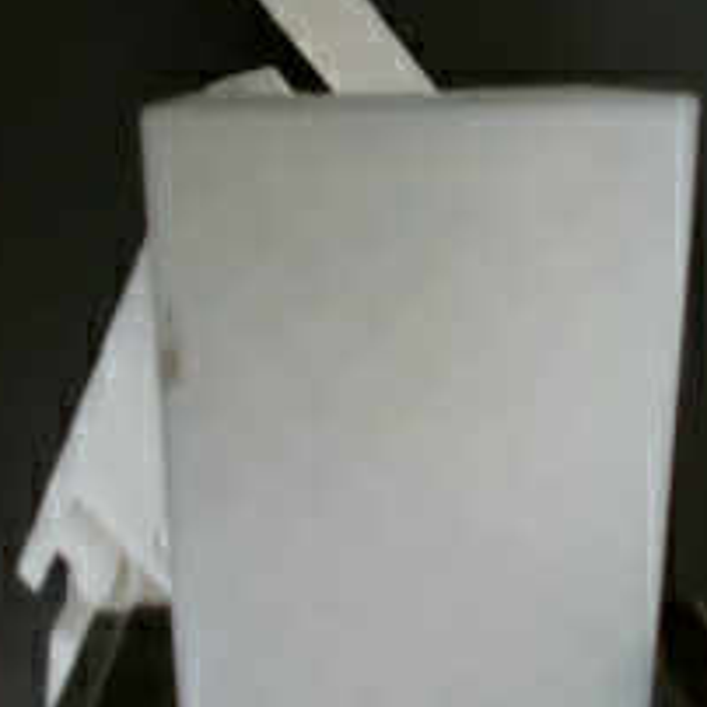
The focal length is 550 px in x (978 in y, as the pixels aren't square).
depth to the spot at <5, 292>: 8.9 inches
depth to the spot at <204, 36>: 8.4 inches
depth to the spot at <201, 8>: 8.4 inches
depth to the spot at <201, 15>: 8.4 inches
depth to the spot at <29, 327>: 9.0 inches
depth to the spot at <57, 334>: 9.0 inches
